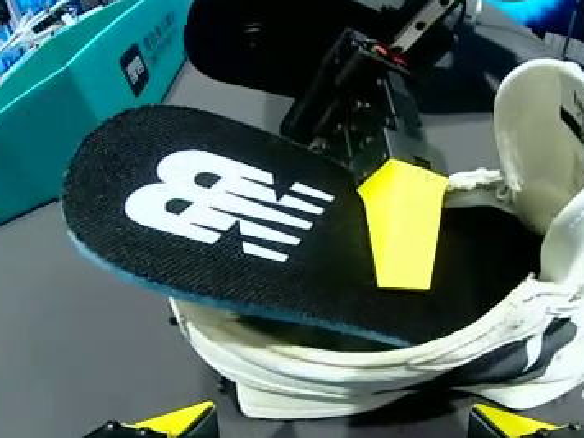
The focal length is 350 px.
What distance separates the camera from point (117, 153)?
8.1 cm

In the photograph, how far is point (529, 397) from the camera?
13.4cm

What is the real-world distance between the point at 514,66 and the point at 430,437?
0.464 meters

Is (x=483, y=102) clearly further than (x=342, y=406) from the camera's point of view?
Yes

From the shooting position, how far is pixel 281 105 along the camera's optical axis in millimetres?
359

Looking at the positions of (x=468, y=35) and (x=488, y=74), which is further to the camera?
(x=468, y=35)

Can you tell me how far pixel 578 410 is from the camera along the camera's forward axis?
129 millimetres

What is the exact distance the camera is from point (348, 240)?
0.335 feet

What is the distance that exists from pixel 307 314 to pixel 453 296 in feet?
0.185

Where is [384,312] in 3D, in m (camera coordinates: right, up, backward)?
(0.026, -0.027, -0.095)

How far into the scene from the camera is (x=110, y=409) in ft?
0.630

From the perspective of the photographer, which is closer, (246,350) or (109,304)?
(246,350)

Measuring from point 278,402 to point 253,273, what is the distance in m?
0.113

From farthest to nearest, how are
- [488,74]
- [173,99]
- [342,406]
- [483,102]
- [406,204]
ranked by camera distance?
[173,99], [488,74], [483,102], [342,406], [406,204]

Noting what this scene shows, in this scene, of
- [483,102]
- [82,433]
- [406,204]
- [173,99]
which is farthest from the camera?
[173,99]

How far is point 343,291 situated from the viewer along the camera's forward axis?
9.2 cm

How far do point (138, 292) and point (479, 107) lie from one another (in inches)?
14.21

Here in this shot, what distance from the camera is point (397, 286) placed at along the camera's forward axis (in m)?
0.099

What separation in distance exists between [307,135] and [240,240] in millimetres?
99

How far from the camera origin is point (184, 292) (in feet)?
0.235

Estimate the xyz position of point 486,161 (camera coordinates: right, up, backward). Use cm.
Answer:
(16.2, 5.6, -26.3)

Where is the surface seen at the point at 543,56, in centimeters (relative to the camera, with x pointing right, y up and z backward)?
(36.7, 28.3, -39.8)
